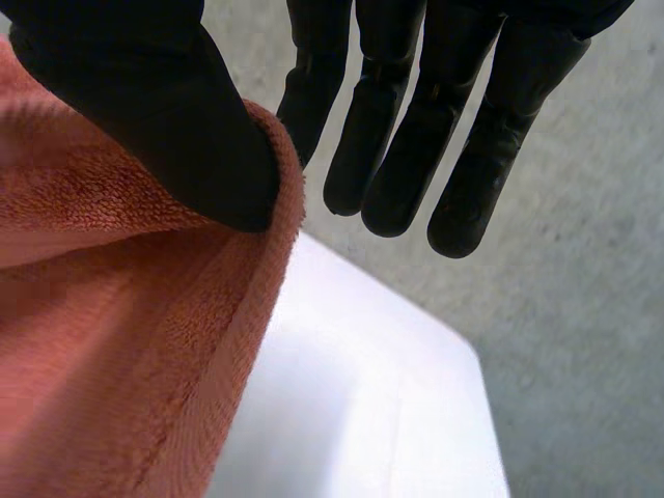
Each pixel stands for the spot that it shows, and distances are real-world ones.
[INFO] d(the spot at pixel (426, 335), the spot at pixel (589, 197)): 0.303 m.
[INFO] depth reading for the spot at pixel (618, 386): 0.634 m.
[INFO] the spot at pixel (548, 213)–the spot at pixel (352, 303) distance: 0.316 m.
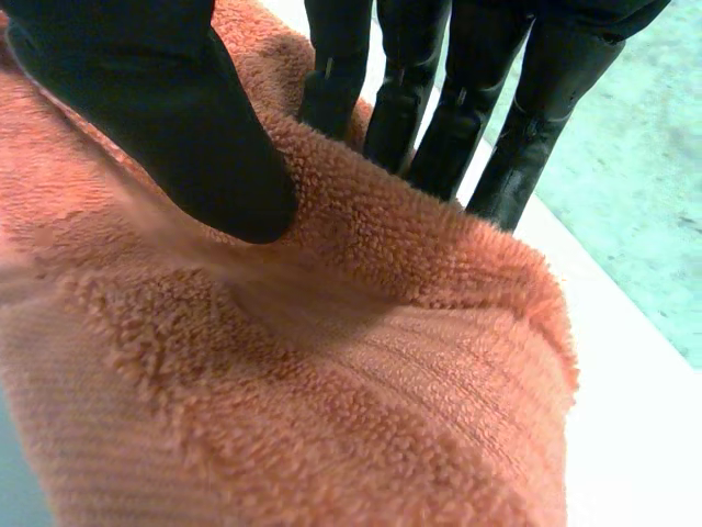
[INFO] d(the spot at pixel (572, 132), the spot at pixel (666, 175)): 0.119 m.
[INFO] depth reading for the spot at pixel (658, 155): 0.512 m.
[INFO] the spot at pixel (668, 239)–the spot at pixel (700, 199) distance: 0.056 m.
